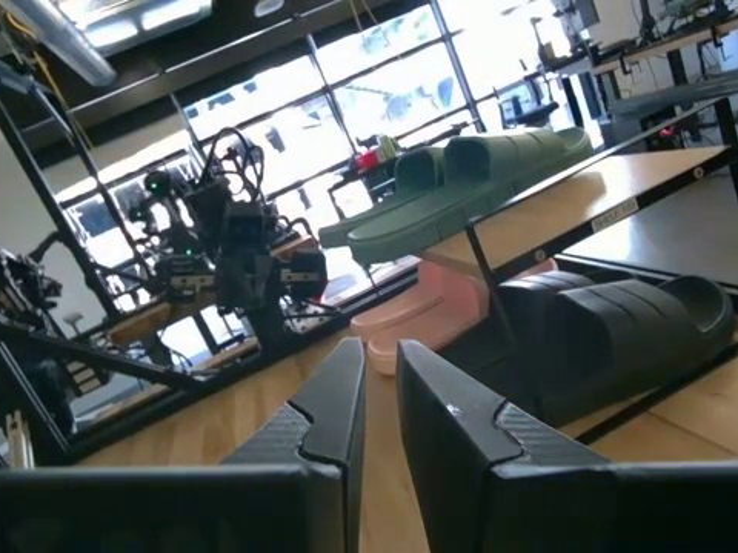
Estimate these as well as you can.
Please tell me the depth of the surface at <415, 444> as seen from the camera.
0.3 feet
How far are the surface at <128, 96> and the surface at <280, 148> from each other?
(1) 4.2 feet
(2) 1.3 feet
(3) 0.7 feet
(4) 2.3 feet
1
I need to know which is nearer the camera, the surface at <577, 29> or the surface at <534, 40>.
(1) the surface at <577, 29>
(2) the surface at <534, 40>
1
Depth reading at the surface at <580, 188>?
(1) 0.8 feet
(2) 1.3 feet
2
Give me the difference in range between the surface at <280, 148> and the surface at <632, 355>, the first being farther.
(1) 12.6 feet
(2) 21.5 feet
1
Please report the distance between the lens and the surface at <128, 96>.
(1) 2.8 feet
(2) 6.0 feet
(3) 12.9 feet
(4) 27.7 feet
3
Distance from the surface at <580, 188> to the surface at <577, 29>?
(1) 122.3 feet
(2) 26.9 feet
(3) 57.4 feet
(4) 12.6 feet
4
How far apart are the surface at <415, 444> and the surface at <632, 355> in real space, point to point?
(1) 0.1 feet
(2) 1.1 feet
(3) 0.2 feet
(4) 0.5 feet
2
